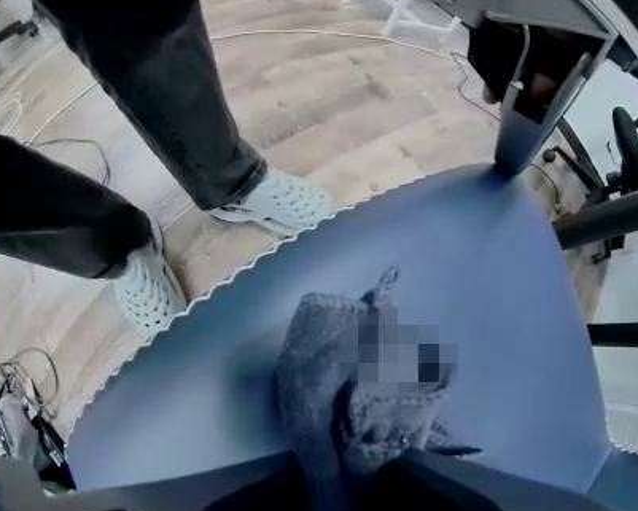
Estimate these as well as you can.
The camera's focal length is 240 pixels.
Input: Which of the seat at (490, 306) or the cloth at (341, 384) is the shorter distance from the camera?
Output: the cloth
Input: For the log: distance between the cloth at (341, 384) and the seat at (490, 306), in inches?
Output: 4.2 inches
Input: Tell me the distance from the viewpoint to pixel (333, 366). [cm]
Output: 8.8 centimetres
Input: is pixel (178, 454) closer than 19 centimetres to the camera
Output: yes
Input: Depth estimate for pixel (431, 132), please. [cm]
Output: 74.8 centimetres
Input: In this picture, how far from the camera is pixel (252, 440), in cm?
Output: 8.3 centimetres
